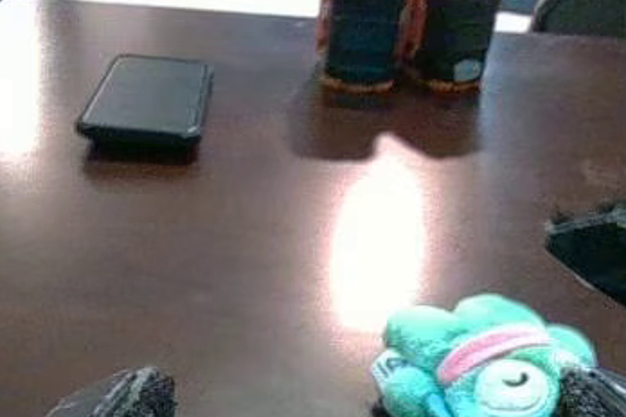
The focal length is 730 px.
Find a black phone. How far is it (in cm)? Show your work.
Pixel: (150, 101)
Edges: (92, 97), (205, 107)
Size in the image = √((205 − 92)² + (107 − 97)²) = 113 px
Physical size ≈ 7.2 cm
Distance = focal length × physical size / size in the image = 730 × 7.2 / 113 = 46.5 cm
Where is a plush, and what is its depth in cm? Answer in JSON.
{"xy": [470, 372], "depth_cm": 23.7}
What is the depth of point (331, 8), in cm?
52.4
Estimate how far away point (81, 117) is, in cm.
43.6
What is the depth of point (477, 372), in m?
0.236
